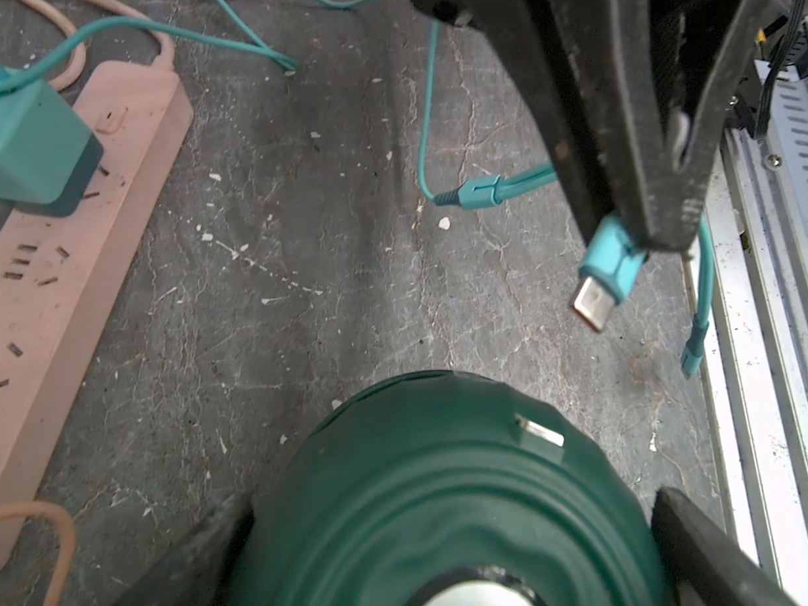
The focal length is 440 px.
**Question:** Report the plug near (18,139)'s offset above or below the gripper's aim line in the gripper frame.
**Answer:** 54 mm up.

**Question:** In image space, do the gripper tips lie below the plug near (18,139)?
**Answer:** Yes.

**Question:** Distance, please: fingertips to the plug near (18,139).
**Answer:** 210 mm.

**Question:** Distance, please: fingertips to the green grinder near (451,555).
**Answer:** 31 mm.

